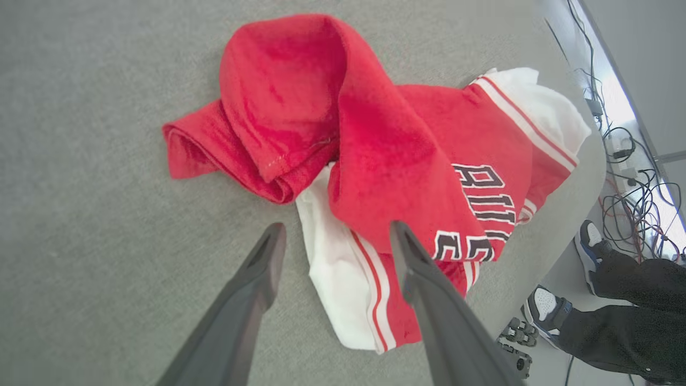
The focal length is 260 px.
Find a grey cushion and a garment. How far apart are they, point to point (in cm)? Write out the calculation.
Grey cushion: pixel (127, 242), depth ≈ 15.3 cm
Garment: pixel (446, 176), depth ≈ 16.5 cm
Difference across the image ≈ 19.8 cm
Depth difference = 16.5 - 15.3 = 1.2 cm
Total distance = √(difference across the image² + depth difference²) = √(19.8² + 1.2²) = 19.8 cm
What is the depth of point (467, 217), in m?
0.17
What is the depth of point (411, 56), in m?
0.26
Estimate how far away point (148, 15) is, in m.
0.18
